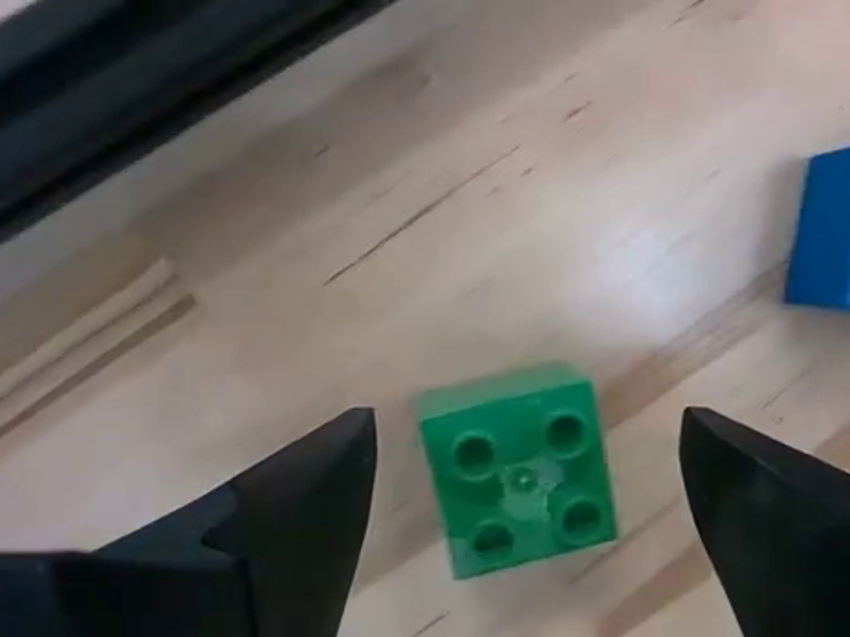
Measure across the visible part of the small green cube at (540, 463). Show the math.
Real size: about 3.1 cm
Endpoints: (434, 489), (603, 449)
Apparent size = sqrt((603 - 434)^2 + (489 - 449)^2) = 174 px
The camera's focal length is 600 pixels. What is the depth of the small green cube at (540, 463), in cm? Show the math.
Distance = focal length * real size / apparent size = 600 * 3.1 / 174 = 10.7 cm
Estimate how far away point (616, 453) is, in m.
0.13
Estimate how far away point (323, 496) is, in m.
0.08
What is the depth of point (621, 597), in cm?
13.3
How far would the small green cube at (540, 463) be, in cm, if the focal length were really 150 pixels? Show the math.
Distance = focal length * real size / apparent size = 150 * 3.1 / 174 = 2.7 cm
